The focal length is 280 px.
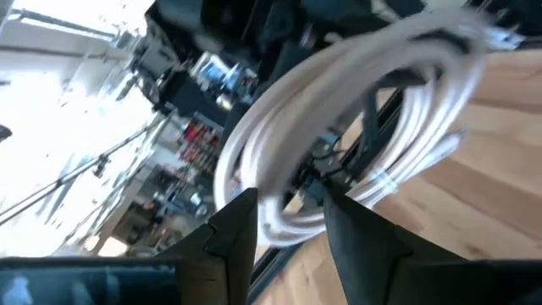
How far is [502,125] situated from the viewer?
351 millimetres

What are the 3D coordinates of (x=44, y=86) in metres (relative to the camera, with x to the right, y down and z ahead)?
(-2.773, -0.826, 3.288)

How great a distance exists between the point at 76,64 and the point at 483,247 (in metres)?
4.523

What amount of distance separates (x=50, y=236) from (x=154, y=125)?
2.246m

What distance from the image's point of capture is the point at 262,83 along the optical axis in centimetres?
18.1

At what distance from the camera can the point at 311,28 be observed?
0.585 feet

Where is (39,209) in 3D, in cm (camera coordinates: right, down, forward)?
(-336.3, 78.7, 390.1)

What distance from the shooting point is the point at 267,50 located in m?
0.182

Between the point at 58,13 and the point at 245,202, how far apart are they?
3.743 metres

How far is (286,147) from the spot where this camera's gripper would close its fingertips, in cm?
2.3

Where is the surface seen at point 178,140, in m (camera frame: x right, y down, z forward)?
(-1.631, -0.254, 4.714)

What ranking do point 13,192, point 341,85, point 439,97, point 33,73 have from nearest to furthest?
point 341,85 → point 439,97 → point 33,73 → point 13,192

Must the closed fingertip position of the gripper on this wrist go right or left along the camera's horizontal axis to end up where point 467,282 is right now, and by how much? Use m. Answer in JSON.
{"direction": "right", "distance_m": 0.020}

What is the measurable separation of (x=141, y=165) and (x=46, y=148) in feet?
4.176

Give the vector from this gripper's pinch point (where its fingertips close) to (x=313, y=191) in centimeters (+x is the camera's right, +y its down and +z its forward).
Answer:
(7.3, 5.6, 45.3)

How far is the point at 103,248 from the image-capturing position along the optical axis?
14.248ft

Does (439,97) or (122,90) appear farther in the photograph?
(122,90)

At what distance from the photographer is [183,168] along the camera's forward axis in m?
4.775

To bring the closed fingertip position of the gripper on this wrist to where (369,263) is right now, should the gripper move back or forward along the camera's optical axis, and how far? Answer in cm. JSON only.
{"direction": "back", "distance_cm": 3.6}

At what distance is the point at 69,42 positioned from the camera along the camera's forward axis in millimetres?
3330

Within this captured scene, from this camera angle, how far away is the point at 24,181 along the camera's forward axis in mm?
3624

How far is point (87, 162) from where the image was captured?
14.077 ft

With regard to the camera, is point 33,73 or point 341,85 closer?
point 341,85

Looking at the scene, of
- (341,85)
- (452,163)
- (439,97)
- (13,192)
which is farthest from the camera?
(13,192)

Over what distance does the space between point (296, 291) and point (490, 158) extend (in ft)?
1.262

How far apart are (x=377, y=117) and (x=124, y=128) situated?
4.679 meters

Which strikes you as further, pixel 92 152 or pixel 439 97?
pixel 92 152
